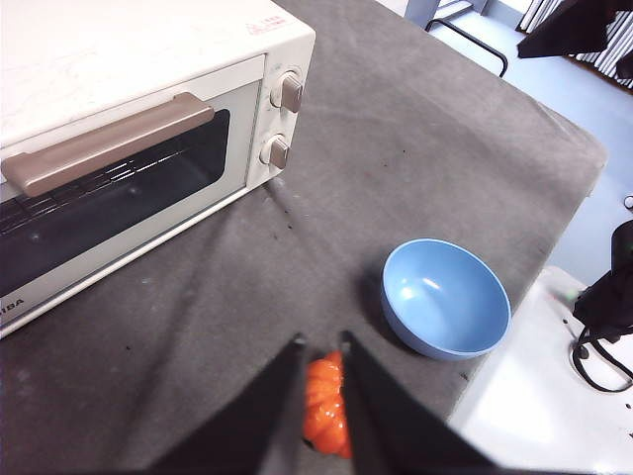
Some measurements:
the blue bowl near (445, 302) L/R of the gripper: right
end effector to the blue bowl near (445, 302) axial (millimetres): 348
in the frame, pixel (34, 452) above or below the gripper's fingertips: below
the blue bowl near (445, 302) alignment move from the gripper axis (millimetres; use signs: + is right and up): 137, -176
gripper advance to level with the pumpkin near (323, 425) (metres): 0.178
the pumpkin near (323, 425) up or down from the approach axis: down
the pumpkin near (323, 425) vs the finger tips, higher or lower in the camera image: lower
